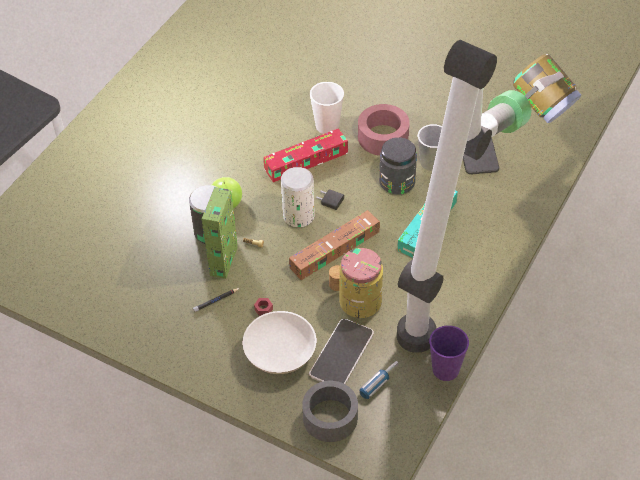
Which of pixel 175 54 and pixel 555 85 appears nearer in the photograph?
pixel 555 85

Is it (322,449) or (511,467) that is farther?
(511,467)

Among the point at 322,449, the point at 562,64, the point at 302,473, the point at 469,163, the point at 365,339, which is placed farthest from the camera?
the point at 302,473

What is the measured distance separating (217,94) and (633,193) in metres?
1.50

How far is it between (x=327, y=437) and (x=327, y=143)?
0.71m

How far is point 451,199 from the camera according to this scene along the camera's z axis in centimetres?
199.6

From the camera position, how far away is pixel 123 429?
10.199 ft

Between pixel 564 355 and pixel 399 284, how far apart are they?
1.24 meters

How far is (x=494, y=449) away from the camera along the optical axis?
3052 mm

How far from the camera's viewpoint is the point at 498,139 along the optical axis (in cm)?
260.9

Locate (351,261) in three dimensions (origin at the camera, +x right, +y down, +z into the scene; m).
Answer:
(0.060, 0.041, 2.237)

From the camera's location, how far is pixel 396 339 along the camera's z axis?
7.464ft

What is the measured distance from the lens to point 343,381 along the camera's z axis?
2207 mm

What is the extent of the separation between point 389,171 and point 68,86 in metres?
1.83

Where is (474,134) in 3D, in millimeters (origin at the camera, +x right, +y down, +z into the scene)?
(260, -178, 1974)

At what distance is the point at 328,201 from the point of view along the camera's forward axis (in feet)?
8.15

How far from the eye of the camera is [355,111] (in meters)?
2.67
